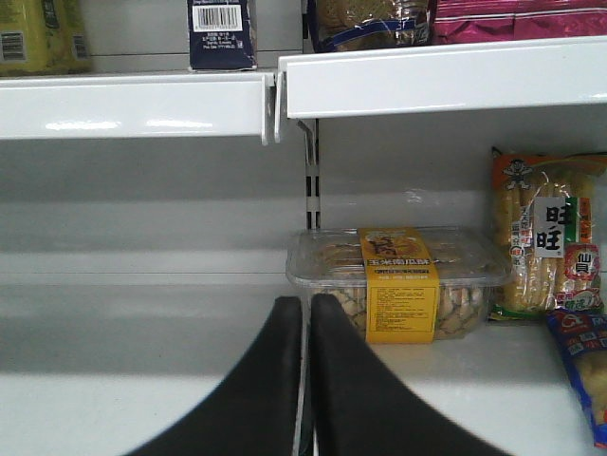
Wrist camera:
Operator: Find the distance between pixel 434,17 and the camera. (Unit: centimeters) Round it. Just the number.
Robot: 32
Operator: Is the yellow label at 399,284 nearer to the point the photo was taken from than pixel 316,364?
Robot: No
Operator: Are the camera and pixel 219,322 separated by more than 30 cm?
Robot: Yes
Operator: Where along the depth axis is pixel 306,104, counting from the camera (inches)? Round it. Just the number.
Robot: 9
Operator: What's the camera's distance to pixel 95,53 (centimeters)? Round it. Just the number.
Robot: 59
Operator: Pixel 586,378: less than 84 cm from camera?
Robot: Yes
